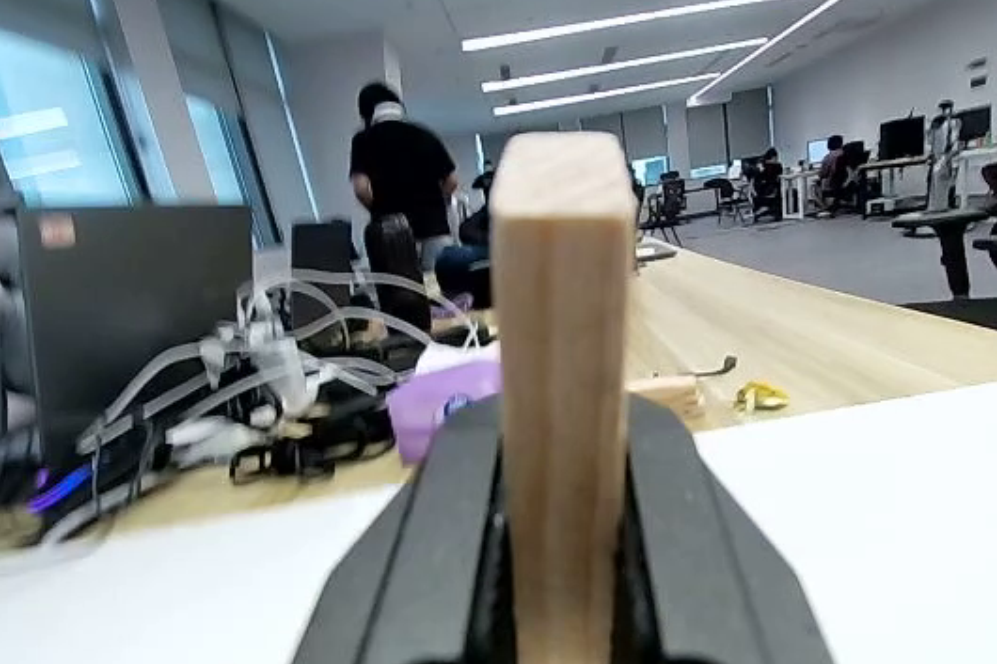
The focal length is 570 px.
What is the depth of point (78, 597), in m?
0.35
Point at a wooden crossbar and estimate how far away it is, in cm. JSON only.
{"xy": [559, 446], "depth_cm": 6.3}
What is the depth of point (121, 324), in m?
0.62
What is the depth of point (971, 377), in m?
0.47
